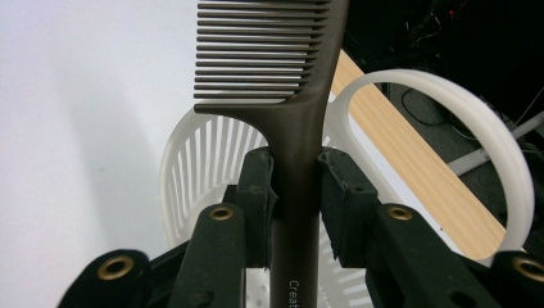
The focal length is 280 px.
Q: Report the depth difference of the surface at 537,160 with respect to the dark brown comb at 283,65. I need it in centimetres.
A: 130.9
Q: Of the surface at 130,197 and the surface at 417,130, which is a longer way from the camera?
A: surface at 417,130
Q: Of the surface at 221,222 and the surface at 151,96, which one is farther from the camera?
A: surface at 151,96
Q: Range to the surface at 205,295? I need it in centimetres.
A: 4.7
